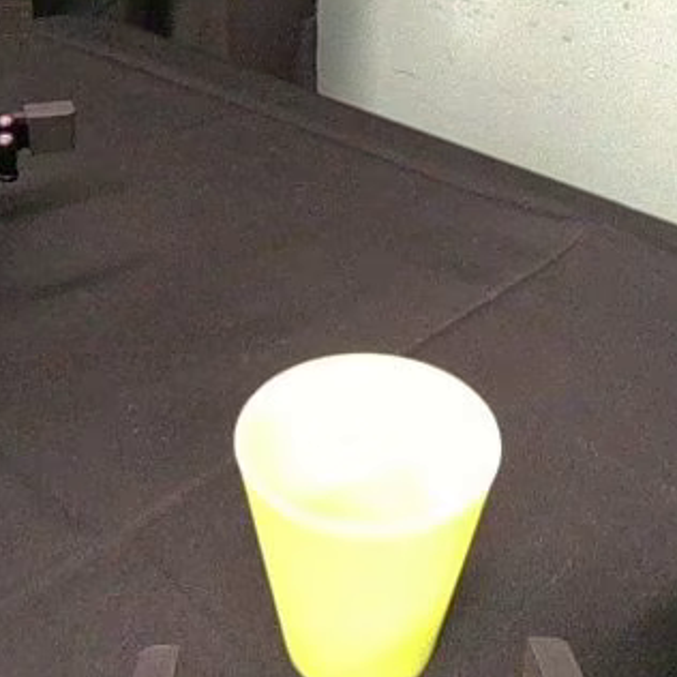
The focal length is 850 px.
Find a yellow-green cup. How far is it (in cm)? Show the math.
Position in the image: (369, 453)
Edge pixels: (291, 657), (398, 359)
Span in the image = sqrt((398 - 291)^2 + (657 - 359)^2) = 317 px
True span: about 8.9 cm
Distance = focal length * true span / span in the image = 850 * 8.9 / 317 = 23.9 cm
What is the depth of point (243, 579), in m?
0.274
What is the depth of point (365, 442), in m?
0.228
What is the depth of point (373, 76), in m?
0.929
